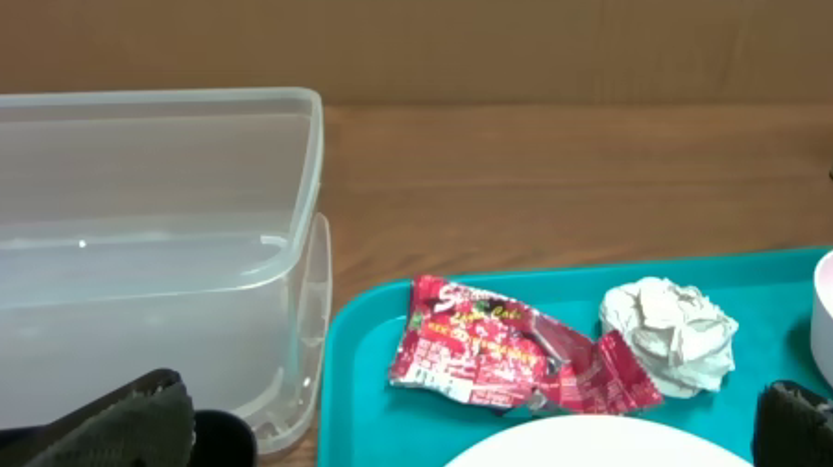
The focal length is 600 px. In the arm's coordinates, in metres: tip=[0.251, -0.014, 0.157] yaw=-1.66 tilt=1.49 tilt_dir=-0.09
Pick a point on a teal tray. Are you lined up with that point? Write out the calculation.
Teal tray: at (396, 431)
Where the gripper would land, going straight down: below the image
Error right in the image ≈ -0.029 m
Error up in the image ≈ 0.121 m
Image right, in the arm's axes = (cos(yaw), sin(yaw)) = (cos(-1.66), sin(-1.66)) = (-0.089, -0.996)
Image up, in the arm's axes = (-sin(yaw), cos(yaw)) = (0.996, -0.089)
Move = error right × image right + error up × image up = -0.029 × (-0.089, -0.996) + 0.121 × (0.996, -0.089) = (0.123, 0.018) m
New position = tip + move = (0.251, -0.014) + (0.123, 0.018) = (0.374, 0.004) m
Length of the move = √(0.123² + 0.018²) = 0.124 m
Lined up (within 0.02 m)? 0.124 ≥ 0.02, so no
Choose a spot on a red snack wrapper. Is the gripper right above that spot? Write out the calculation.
Red snack wrapper: at (486, 353)
Where the gripper would land, going straight down: below the image
Error right in the image ≈ 0.013 m
Error up in the image ≈ 0.156 m
Image right, in the arm's axes = (cos(yaw), sin(yaw)) = (cos(-1.66), sin(-1.66)) = (-0.089, -0.996)
Image up, in the arm's axes = (-sin(yaw), cos(yaw)) = (0.996, -0.089)
Move = error right × image right + error up × image up = 0.013 × (-0.089, -0.996) + 0.156 × (0.996, -0.089) = (0.154, -0.027) m
New position = tip + move = (0.251, -0.014) + (0.154, -0.027) = (0.405, -0.041) m
Length of the move = √(0.154² + (-0.027)²) = 0.156 m
Lined up (within 0.02 m)? 0.156 ≥ 0.02, so no
